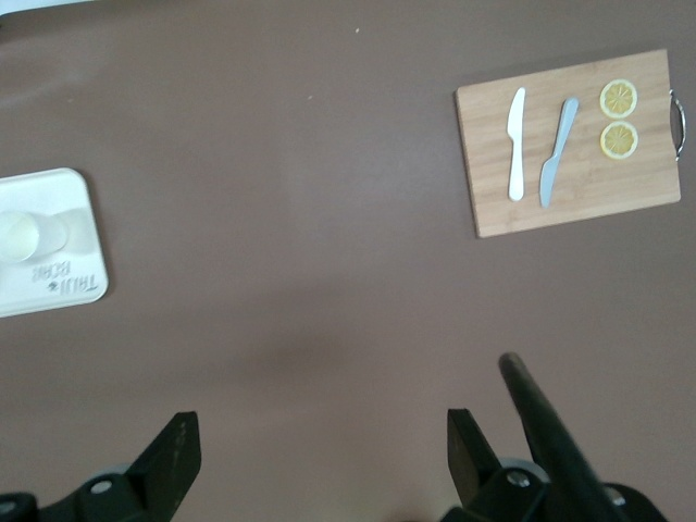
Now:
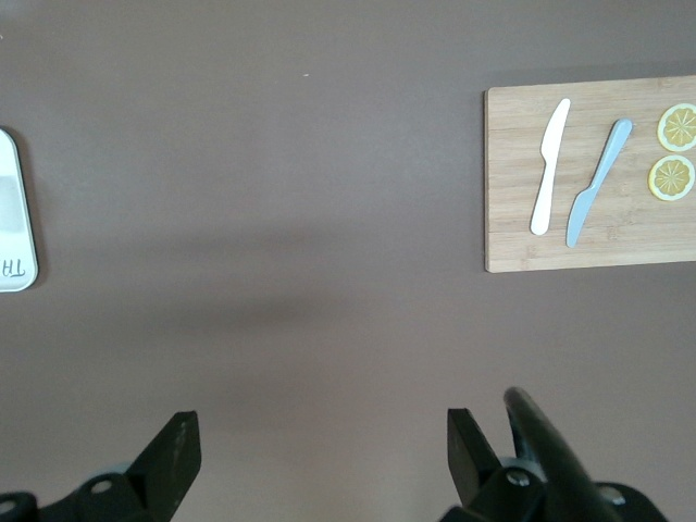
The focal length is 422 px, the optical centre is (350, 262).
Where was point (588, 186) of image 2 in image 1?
[551, 155]
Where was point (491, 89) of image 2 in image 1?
[459, 89]
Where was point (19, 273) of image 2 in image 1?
[92, 287]
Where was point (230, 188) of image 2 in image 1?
[258, 195]
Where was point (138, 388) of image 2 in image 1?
[197, 375]
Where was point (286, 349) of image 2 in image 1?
[319, 325]
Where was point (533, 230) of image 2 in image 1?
[511, 197]
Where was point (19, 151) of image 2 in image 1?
[88, 187]
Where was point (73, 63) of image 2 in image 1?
[126, 112]
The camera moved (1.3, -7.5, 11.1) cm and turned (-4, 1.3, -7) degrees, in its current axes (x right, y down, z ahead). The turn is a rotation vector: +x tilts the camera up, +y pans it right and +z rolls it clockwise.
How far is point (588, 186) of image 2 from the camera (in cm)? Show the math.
Same point in image 1: (551, 155)
Lens distortion: small
With the camera's turn undone = (551, 155) rotated by (4, -1.3, 7) degrees = (556, 150)
Parallax in y = 150 - 186 = -36 px
Pixels from centre = 150 - 262 = -112 px
Depth = (focal length * move down - pixels from centre * move ahead) / parallax = (422 * (-7.5) - (-112) * 11.1) / (-36) = (-3165 - (-1243.2)) / (-36) = -1921.8 / (-36) = 53.4 cm
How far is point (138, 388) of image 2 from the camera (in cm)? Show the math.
Same point in image 1: (197, 375)
Lens distortion: small
With the camera's turn undone = (197, 375) rotated by (4, -1.3, 7) degrees = (178, 325)
Parallax in y = 325 - 388 = -63 px
Pixels from centre = 325 - 262 = 63 px
Depth = (focal length * move down - pixels from centre * move ahead) / parallax = (422 * (-7.5) - 63 * 11.1) / (-63) = (-3165 - 699.3) / (-63) = -3864.3 / (-63) = 61.3 cm
